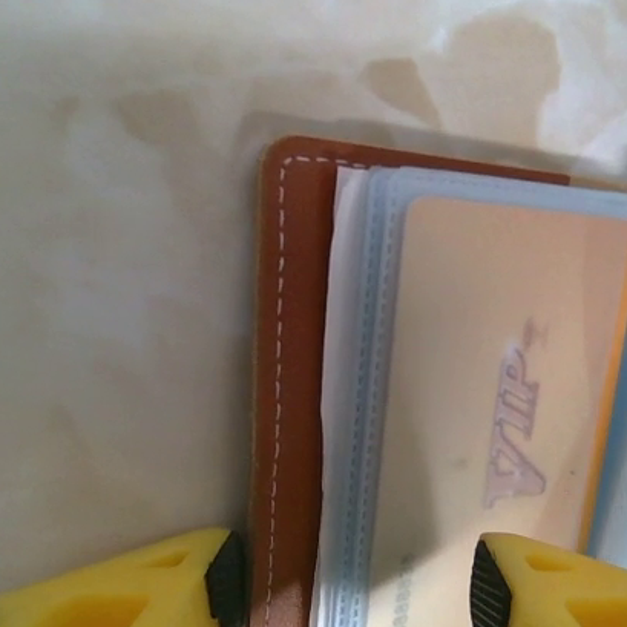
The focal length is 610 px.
Q: To find the orange VIP card at pixel <517, 396> in a copy of this photo flipped top-to-bottom, should you look on the left or right?
A: right
Q: Which side edge of the frame is the orange VIP card at pixel <517, 396> farthest from: right or left?
A: left
